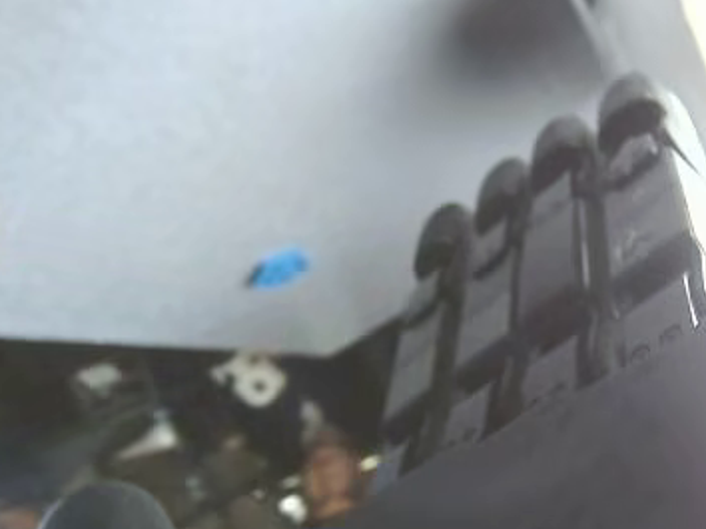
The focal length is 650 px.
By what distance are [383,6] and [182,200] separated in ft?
0.54

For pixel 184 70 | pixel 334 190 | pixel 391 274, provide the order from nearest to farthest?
pixel 184 70 < pixel 334 190 < pixel 391 274

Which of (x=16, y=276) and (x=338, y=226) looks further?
(x=338, y=226)

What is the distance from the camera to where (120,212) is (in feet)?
1.31

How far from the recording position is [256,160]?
1.369 ft

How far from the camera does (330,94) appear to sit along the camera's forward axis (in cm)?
39.1

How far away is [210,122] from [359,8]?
0.10m

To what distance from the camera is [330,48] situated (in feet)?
1.16

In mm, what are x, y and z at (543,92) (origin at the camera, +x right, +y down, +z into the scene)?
(155, -140, 534)

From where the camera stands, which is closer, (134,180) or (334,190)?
(134,180)

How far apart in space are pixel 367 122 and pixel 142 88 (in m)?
0.16

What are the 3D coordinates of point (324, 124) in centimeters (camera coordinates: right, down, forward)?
(-1.6, -8.4, 41.8)

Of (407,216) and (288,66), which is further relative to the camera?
(407,216)

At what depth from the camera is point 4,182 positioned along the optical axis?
0.33 meters

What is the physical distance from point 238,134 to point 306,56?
6.2 cm

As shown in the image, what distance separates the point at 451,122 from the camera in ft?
1.64

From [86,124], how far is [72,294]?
17.1 centimetres

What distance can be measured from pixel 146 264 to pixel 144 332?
4.96 inches

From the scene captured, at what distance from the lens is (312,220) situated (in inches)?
21.14

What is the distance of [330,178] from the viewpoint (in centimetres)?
48.8

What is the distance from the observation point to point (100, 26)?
277 mm

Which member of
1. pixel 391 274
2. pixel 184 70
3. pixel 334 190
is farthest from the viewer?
pixel 391 274

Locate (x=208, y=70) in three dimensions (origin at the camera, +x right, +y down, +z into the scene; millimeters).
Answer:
(-65, -88, 328)
